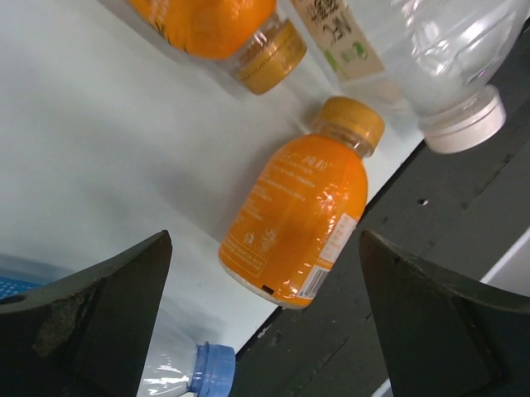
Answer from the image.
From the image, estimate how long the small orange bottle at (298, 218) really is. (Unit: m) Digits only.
0.116

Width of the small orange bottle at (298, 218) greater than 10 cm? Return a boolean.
False

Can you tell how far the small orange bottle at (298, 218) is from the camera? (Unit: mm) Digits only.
165

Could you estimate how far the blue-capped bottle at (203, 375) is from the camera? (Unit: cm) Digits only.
20.0

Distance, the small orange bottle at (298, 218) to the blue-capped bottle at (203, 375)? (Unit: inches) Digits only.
4.7

